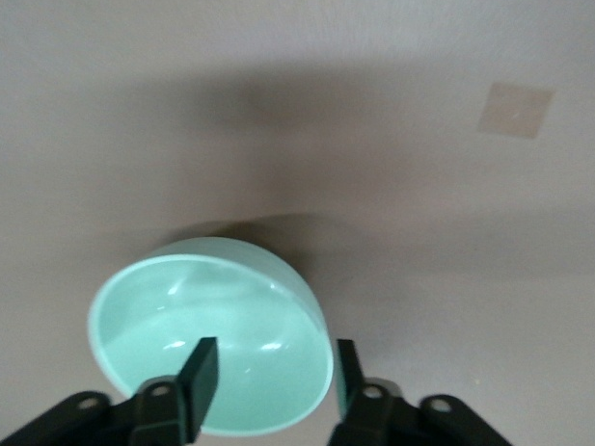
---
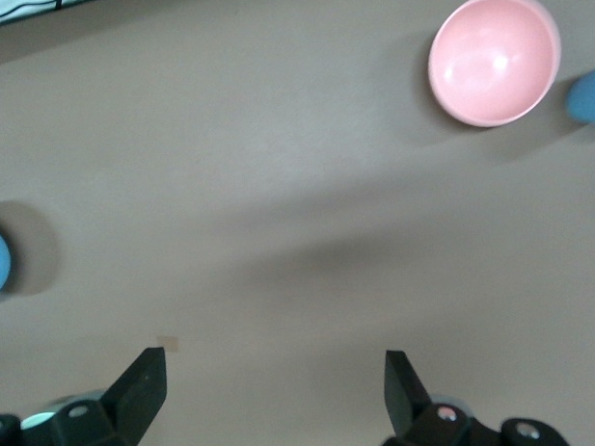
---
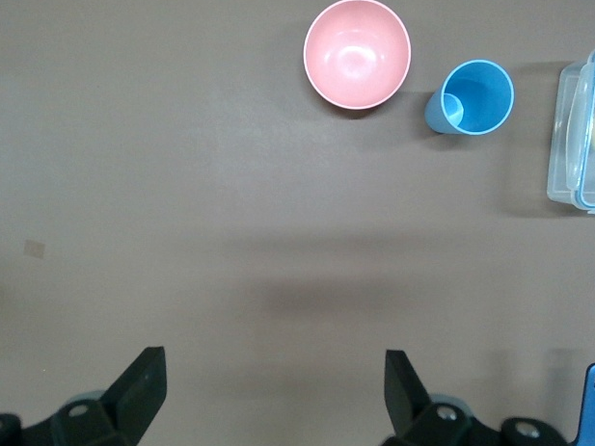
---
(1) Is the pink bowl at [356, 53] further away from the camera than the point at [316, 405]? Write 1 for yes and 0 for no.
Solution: 0
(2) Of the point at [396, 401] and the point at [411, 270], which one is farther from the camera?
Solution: When the point at [411, 270] and the point at [396, 401] are compared by camera distance, the farther is the point at [411, 270].
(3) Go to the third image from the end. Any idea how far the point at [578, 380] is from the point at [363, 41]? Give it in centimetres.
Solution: Taking depth into account, the point at [578, 380] and the point at [363, 41] are 26.6cm apart.
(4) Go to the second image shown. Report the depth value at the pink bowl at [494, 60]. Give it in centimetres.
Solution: In camera coordinates, the pink bowl at [494, 60] has a depth of 43.1cm.
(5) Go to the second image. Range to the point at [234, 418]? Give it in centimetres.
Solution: The depth of the point at [234, 418] is 54.1cm.
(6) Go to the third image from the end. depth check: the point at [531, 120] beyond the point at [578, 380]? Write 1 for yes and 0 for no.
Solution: 0
